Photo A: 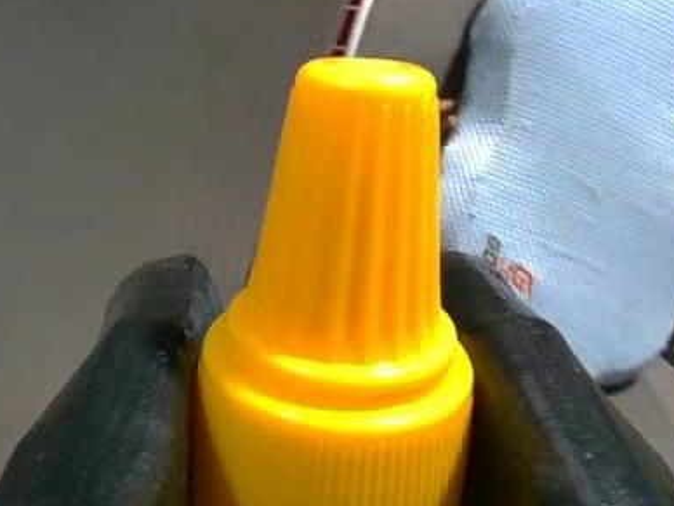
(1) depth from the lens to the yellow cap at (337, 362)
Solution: 7 cm
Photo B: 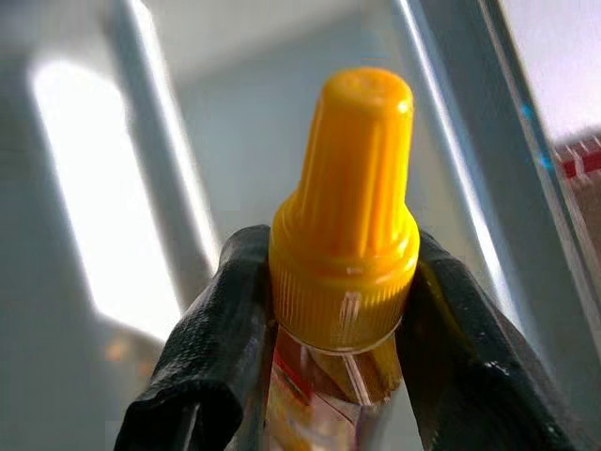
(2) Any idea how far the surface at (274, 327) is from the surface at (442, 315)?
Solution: 3 cm
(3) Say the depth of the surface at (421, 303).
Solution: 7 cm
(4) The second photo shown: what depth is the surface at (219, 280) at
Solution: 7 cm
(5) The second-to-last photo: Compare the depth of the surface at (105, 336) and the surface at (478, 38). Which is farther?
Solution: the surface at (478, 38)
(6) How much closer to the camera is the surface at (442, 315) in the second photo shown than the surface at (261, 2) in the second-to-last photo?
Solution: 20 cm
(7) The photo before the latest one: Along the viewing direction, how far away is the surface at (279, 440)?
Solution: 6 cm
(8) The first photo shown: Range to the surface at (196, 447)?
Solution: 7 cm
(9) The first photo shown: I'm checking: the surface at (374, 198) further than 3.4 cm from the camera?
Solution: yes
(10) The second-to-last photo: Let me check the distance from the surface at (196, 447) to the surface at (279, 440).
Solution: 1 cm
